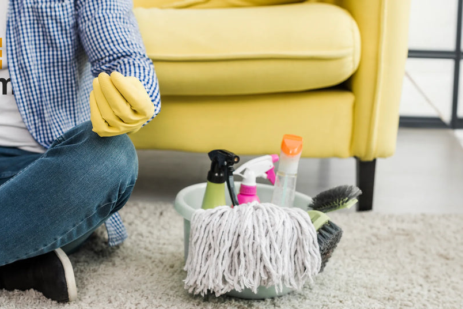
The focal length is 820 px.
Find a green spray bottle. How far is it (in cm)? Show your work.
Location: (220, 179)
Opposite edges: (213, 207), (225, 150)
Size in pixels = √((225 - 213)² + (207 - 150)²) = 58 px
True size ≈ 12.3 cm
Distance = focal length × true size / size in pixels = 820 × 12.3 / 58 = 173.9 cm
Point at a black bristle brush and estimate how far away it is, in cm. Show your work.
Location: (325, 235)
Opposite edges: (321, 211), (323, 269)
Size in pixels = √((323 - 321)² + (269 - 211)²) = 58 px
True size ≈ 11.5 cm
Distance = focal length × true size / size in pixels = 820 × 11.5 / 58 = 162.6 cm
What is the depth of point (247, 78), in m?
2.104
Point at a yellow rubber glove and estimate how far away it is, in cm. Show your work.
Location: (118, 104)
Opposite edges: (94, 78), (140, 127)
Size in pixels = √((140 - 94)² + (127 - 78)²) = 67 px
True size ≈ 12.4 cm
Distance = focal length × true size / size in pixels = 820 × 12.4 / 67 = 151.8 cm
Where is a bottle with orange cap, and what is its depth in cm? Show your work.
Location: (287, 170)
Opposite edges: (281, 206), (293, 135)
Size in pixels = √((293 - 281)² + (206 - 135)²) = 72 px
True size ≈ 15.5 cm
Distance = focal length × true size / size in pixels = 820 × 15.5 / 72 = 176.5 cm
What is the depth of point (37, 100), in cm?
185.5
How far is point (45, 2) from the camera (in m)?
1.846
